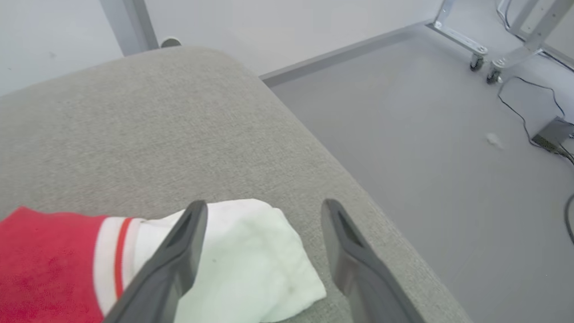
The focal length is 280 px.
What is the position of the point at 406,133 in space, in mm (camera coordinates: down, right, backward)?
(-80, 333, -824)

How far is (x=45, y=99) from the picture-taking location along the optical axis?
0.902 feet

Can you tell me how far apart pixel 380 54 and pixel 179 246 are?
3.591ft

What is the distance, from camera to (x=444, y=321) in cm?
19.2

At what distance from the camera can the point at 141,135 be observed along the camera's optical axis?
248mm

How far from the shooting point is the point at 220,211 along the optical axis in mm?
166

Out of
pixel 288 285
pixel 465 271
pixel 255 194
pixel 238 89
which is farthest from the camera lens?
pixel 465 271

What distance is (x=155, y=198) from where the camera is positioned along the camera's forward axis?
0.692 feet

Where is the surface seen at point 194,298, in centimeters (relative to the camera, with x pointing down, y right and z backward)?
(7.4, -5.0, -14.7)

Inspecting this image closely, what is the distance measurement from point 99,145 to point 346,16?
0.76m

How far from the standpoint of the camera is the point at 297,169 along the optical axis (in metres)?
0.25

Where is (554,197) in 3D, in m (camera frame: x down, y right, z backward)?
(0.086, 0.647, -0.723)

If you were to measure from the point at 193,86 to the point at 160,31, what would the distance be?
29.2cm

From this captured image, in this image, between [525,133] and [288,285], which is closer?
[288,285]

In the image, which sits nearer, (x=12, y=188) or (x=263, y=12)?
(x=12, y=188)

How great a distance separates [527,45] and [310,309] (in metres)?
1.27

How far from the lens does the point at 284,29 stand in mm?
690

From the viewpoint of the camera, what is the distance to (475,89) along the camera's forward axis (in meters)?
0.94

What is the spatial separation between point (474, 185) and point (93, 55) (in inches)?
34.10

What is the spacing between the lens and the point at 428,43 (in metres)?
1.08

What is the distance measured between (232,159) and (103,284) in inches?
5.37

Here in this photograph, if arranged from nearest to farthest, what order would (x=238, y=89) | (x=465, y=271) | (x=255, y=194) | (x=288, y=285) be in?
(x=288, y=285)
(x=255, y=194)
(x=238, y=89)
(x=465, y=271)

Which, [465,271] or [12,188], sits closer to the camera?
[12,188]
